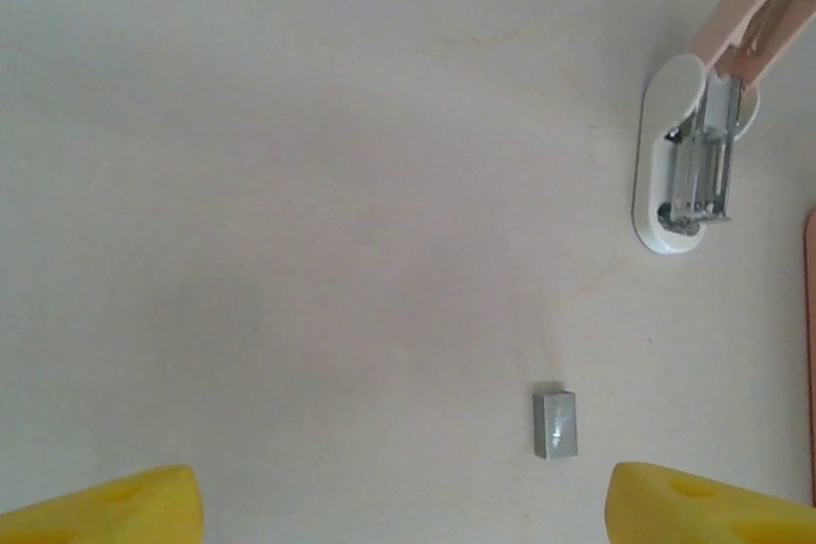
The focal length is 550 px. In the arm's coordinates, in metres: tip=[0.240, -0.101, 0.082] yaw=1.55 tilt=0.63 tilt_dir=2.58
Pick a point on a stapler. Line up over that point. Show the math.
Stapler: pixel (675, 182)
Spot straight below the gripper: (319, 427)
Gap right in the image: about 0.120 m
Gap up in the image: about 0.077 m
Image right, in the arm's axes = (cos(yaw), sin(yaw)) = (cos(1.55), sin(1.55)) = (0.021, 1.000)
Image up, in the arm's axes = (-sin(yaw), cos(yaw)) = (-1.000, 0.021)
Move = gap right * image right + gap up * image up = 0.120 * (0.021, 1.000) + 0.077 * (-1.000, 0.021) = (-0.074, 0.122) m
Target = tip + move = (0.240, -0.101) + (-0.074, 0.122) = (0.166, 0.021) m
Distance to move = sqrt((-0.074)^2 + 0.122^2) = 0.143 m
Lined up already (within 0.02 m)? 0.143 >= 0.02, so no
